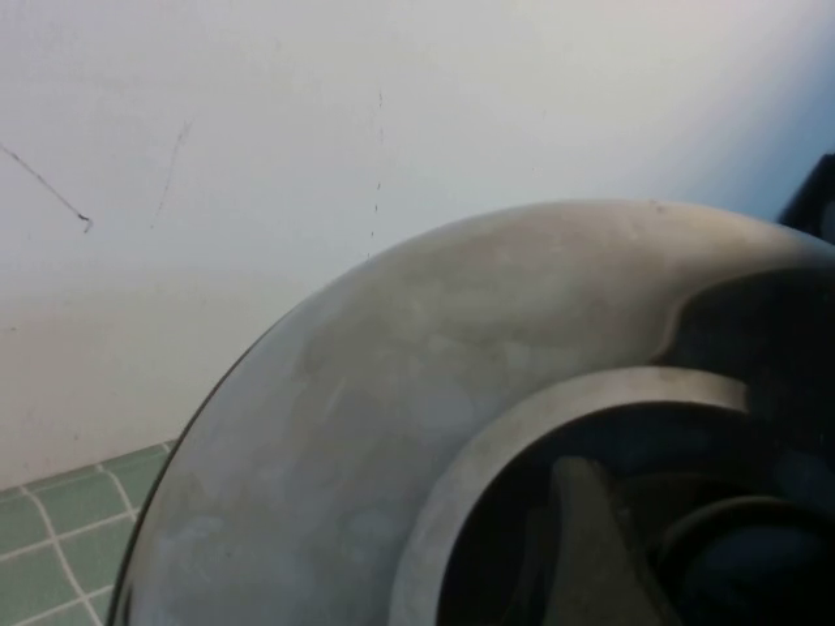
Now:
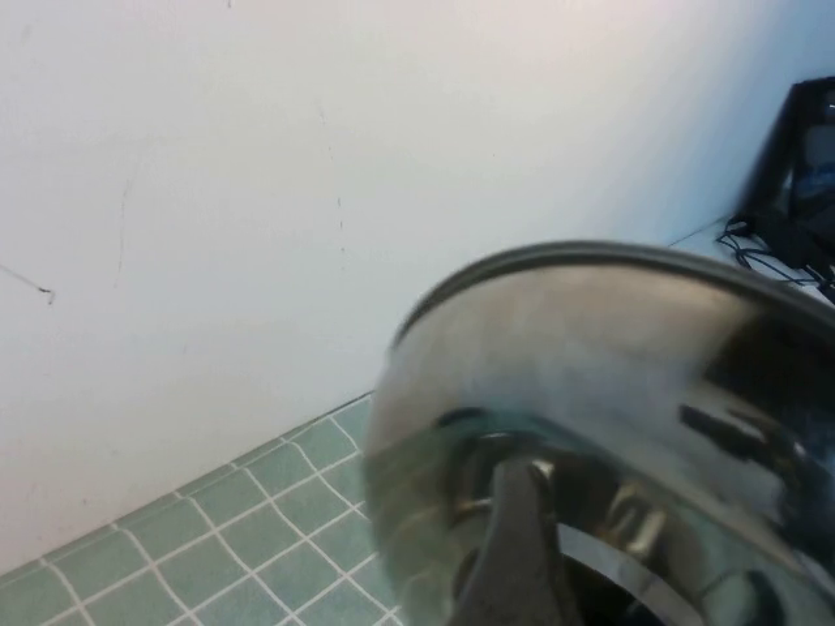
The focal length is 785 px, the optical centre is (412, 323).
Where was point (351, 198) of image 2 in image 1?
[391, 184]
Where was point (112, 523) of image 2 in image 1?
[99, 464]
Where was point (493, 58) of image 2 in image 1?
[553, 71]
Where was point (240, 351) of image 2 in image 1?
[255, 315]
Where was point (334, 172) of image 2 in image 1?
[381, 155]
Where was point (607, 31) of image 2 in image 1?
[663, 67]
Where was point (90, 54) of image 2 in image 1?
out of view
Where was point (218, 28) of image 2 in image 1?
out of view
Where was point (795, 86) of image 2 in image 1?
[825, 156]
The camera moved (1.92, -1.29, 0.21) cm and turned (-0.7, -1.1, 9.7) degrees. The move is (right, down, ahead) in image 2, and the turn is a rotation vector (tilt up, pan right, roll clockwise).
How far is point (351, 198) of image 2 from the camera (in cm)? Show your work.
Same point in image 1: (391, 184)
Lens distortion: small
Without the rotation = (391, 184) rotated by (0.7, 1.1, -9.7) degrees = (382, 178)
Parallax in x = 382 − 351 = 31 px
Pixels from centre = 382 − 412 = -30 px
Depth = (focal length × move right − pixels from centre × move ahead) / parallax = (785 × 1.92 − (-30) × 0.21) / 31 = (1507.2 − (-6.3)) / 31 = 1513.5 / 31 = 48.8 cm
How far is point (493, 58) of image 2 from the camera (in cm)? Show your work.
Same point in image 1: (553, 71)
Lens distortion: small
Without the rotation = (553, 71) rotated by (0.7, 1.1, -9.7) degrees = (523, 38)
Parallax in x = 523 − 493 = 30 px
Pixels from centre = 523 − 412 = 111 px
Depth = (focal length × move right − pixels from centre × move ahead) / parallax = (785 × 1.92 − 111 × 0.21) / 30 = (1507.2 − 23.31) / 30 = 1483.89 / 30 = 49.5 cm
